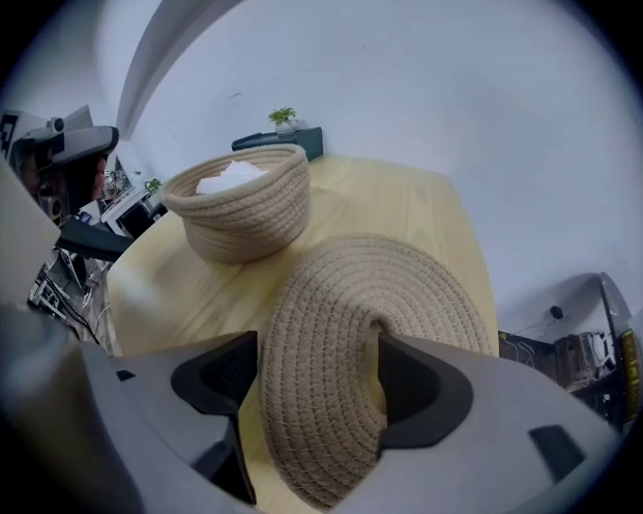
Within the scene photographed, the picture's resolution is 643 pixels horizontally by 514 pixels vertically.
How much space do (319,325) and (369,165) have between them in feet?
1.35

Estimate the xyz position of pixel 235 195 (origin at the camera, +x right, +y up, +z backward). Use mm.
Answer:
(-63, 45, -101)

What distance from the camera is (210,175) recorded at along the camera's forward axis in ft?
0.64

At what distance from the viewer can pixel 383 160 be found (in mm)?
378

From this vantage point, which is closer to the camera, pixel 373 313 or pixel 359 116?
pixel 373 313

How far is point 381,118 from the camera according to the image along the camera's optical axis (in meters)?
0.30

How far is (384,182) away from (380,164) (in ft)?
0.42

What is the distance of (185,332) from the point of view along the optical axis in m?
0.12

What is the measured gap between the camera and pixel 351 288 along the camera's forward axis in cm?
10.1

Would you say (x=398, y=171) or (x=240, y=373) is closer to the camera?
(x=240, y=373)

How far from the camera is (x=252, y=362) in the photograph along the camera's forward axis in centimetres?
7.4

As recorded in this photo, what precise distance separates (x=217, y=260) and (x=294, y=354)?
14.5cm

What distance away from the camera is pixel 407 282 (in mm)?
101

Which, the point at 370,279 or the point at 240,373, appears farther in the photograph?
the point at 370,279

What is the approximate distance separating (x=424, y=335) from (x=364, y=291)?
1.89 inches

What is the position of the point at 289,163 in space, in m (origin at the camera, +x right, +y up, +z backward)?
(-0.028, 0.082, -0.123)

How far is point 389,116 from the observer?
288 millimetres

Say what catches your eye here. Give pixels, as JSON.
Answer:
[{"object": "round woven rope basket", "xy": [244, 219]}]
